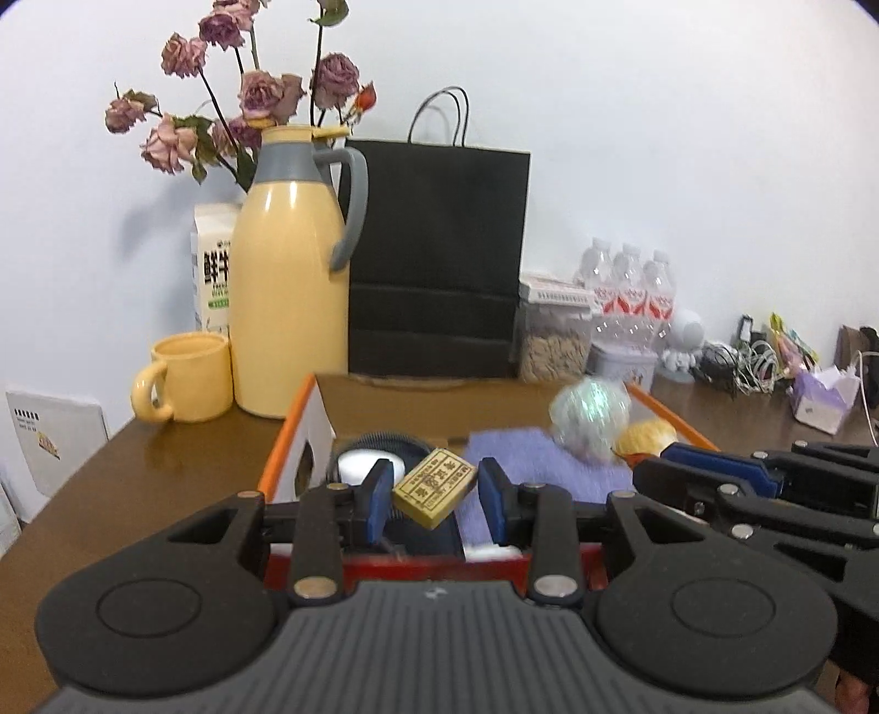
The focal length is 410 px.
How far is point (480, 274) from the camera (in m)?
0.541
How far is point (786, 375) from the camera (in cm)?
63.7
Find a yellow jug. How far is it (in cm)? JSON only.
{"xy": [286, 285], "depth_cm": 38.5}
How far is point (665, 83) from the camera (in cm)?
54.4
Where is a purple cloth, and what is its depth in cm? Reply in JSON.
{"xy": [528, 462], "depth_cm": 27.9}
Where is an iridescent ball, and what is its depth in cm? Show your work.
Location: (591, 415)
Endpoints: (584, 462), (593, 377)
Apparent size = √((593 - 584)² + (462 - 377)²) = 85 px
True size ≈ 6.1 cm
Depth = focal length × true size / apparent size = 410 × 6.1 / 85 = 29.4 cm
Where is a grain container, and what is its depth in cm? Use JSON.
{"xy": [555, 334], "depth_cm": 56.4}
